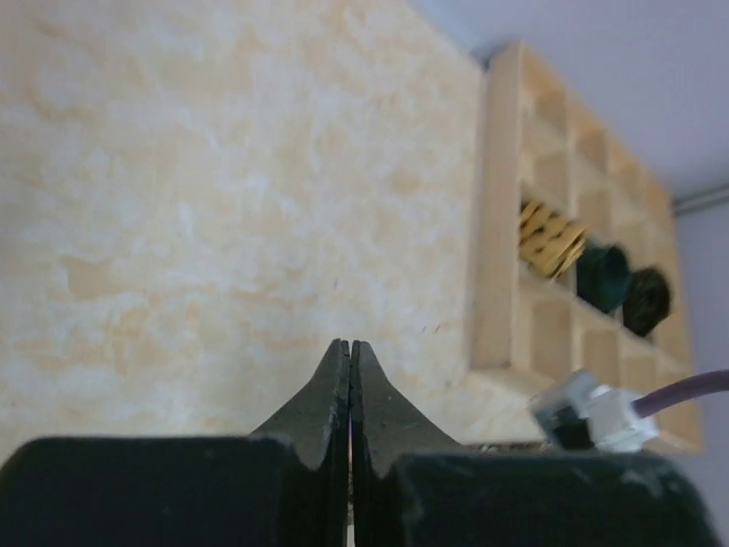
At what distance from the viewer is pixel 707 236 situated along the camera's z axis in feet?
2.77

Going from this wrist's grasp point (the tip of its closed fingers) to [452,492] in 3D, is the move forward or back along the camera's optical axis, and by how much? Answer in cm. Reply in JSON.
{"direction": "back", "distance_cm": 11.6}

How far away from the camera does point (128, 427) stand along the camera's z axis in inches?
11.28

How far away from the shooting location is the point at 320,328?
39.0 cm

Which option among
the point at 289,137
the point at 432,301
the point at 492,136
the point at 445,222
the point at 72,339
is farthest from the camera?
the point at 492,136

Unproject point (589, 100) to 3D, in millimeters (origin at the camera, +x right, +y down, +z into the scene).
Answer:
(347, -267, 768)

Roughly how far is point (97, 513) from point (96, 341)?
29.2 cm

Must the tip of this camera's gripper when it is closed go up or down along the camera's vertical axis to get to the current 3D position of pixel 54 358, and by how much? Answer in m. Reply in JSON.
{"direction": "down", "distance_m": 0.029}

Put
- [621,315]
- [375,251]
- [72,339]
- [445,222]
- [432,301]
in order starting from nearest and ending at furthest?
[72,339]
[375,251]
[432,301]
[445,222]
[621,315]

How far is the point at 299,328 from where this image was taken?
0.38 meters

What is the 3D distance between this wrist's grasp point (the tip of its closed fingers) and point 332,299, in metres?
0.26

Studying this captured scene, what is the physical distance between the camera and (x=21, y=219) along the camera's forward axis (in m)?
0.27

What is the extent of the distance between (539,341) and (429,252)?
0.594 ft

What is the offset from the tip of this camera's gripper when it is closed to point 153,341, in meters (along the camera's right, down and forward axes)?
(-0.129, 0.024, 0.157)

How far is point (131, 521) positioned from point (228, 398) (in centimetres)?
31.7

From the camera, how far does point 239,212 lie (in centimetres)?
36.5

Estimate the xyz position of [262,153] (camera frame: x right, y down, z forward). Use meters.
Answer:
(-0.082, -0.096, 0.389)

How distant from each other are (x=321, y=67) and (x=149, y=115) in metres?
0.18

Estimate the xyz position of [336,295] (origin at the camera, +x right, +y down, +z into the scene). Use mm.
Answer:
(-24, 18, 407)

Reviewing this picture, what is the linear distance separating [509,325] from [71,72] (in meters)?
0.41

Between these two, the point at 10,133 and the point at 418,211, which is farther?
the point at 418,211

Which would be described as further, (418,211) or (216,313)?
(418,211)

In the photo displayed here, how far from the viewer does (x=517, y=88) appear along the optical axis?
0.59 metres

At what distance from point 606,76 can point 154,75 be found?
646mm

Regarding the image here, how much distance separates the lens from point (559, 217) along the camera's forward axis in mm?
541

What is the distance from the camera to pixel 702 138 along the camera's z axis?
0.81m

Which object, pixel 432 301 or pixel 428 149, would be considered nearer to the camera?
pixel 432 301
